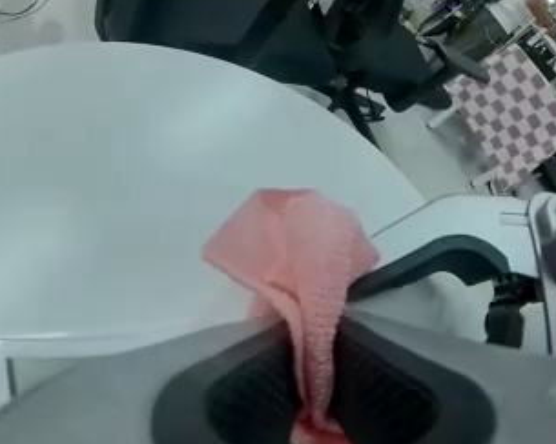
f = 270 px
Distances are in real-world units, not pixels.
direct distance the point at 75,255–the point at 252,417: 108 mm
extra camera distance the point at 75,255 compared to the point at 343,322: 24 mm
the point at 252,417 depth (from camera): 82 mm
